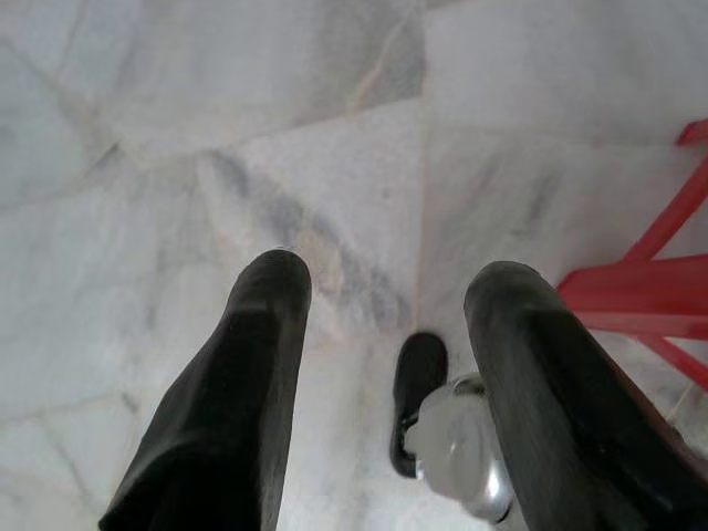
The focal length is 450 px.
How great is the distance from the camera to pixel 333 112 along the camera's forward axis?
67.7 centimetres

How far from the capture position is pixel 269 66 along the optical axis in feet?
2.263

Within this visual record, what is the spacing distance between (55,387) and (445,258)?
620 mm

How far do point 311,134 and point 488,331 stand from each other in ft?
2.070

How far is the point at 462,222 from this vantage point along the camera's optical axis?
25.73 inches

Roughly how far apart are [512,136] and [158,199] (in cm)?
54.5

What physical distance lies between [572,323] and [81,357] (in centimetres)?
76.7

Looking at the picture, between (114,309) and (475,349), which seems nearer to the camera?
(475,349)

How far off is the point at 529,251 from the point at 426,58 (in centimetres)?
33.1

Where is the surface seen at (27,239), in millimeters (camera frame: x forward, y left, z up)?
(698, 516, 38)

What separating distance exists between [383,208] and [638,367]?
0.431m

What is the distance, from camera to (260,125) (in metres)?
0.683

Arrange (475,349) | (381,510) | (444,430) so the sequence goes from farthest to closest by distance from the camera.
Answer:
(381,510)
(444,430)
(475,349)

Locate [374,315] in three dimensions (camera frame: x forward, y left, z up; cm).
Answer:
(65.1, -2.8, -7.6)

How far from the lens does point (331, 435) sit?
64.2cm

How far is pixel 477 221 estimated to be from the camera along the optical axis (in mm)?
653

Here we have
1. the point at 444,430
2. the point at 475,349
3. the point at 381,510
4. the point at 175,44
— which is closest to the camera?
the point at 475,349

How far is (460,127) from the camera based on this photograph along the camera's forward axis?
0.664 meters

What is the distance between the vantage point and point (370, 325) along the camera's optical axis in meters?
0.650

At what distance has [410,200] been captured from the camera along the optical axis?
0.660m

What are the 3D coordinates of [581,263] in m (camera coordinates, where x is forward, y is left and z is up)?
(0.641, -0.328, 0.000)

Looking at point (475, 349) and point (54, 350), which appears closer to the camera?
point (475, 349)

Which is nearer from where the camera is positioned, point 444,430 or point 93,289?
point 444,430
